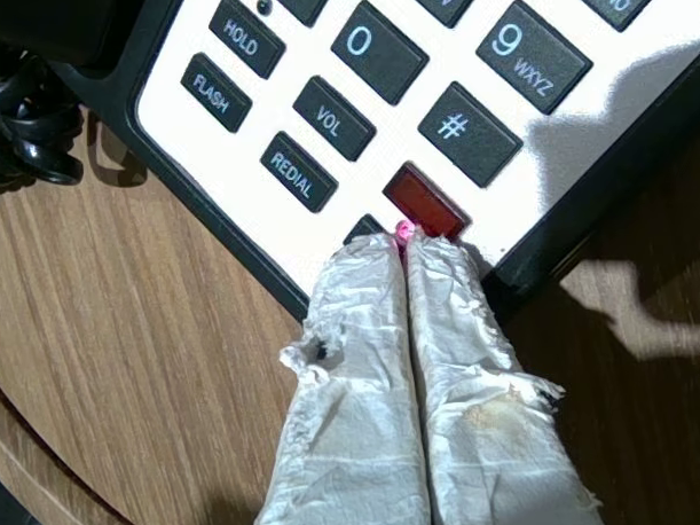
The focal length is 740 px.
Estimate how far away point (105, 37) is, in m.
0.141
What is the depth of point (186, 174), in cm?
15.0
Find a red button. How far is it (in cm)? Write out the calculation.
Location: (426, 198)
Edge pixels: (394, 176), (455, 235)
Size in the image = sqrt((455 - 394)^2 + (235 - 176)^2) = 85 px
Actual size ≈ 1.4 cm
Distance from the camera = focal length * actual size / size in the image = 740 * 1.4 / 85 = 12.2 cm
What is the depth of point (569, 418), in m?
0.159
